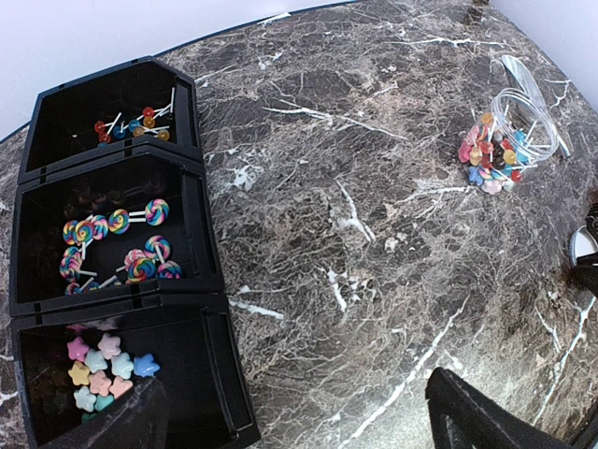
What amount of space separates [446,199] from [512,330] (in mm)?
161

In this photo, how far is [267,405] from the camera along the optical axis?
0.243 m

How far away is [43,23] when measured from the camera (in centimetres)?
26.2

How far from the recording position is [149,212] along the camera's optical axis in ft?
0.951

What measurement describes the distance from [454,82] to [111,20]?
486mm

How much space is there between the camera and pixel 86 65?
0.352 m

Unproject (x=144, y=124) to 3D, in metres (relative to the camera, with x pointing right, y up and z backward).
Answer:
(-0.167, 0.114, -0.327)

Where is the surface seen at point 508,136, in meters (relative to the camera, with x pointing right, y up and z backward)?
(0.214, 0.088, -0.258)

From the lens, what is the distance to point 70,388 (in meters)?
0.220

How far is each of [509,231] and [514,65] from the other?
0.248m

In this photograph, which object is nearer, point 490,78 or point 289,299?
point 289,299

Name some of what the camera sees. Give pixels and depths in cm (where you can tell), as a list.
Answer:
- black tray [112, 161]: 23.1 cm
- glass jar [528, 117]

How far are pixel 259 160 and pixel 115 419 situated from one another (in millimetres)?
288

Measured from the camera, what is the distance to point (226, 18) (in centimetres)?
41.6

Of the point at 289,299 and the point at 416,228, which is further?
the point at 416,228

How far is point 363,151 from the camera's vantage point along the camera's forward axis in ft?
1.108

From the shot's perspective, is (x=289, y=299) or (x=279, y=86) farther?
(x=279, y=86)

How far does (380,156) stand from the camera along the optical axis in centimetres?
33.6
